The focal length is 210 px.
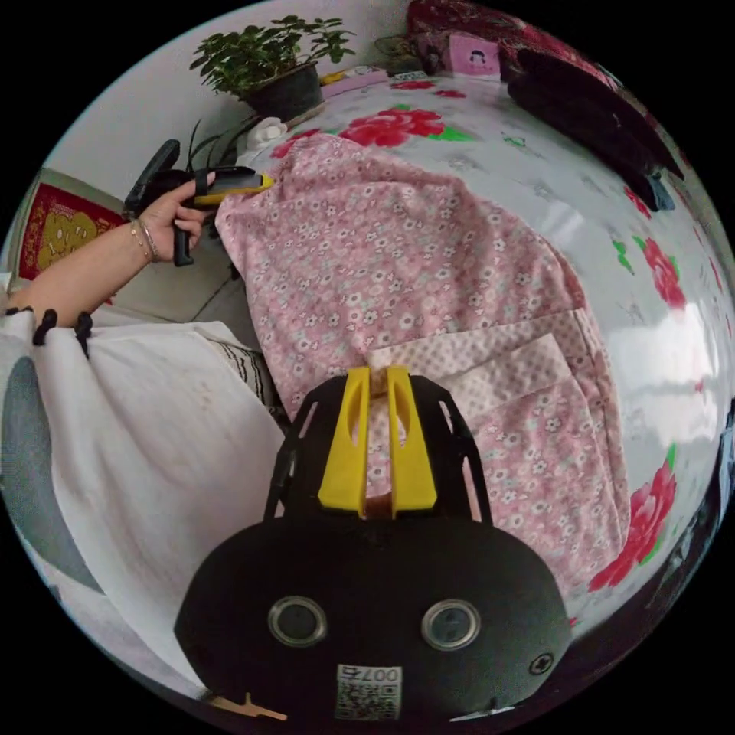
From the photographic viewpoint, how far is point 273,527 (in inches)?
1.85

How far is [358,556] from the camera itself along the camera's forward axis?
0.041m
